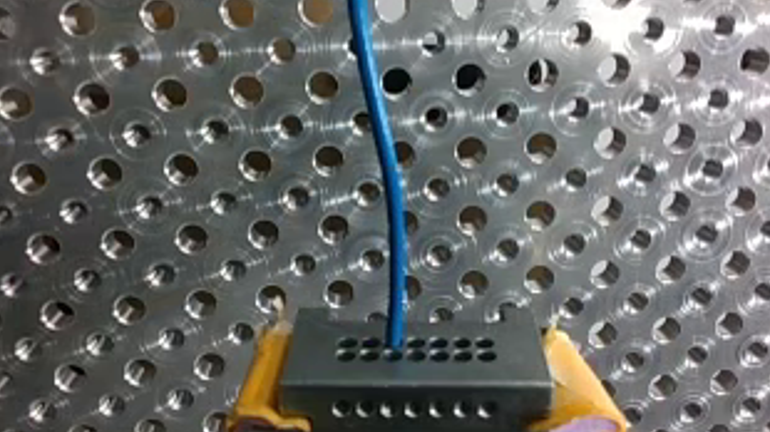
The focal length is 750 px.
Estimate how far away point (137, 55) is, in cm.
19.7
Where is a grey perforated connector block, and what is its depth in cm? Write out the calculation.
Pixel: (458, 383)
Edges: (284, 373), (547, 370)
Apparent span = √((547 − 284)² + (373 − 370)²) = 263 px
Physical span ≈ 4.0 cm
Distance = focal length × physical span ÷ apparent span = 750 × 4.0 ÷ 263 = 11.4 cm
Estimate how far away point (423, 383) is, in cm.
11.2
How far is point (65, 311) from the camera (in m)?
0.218
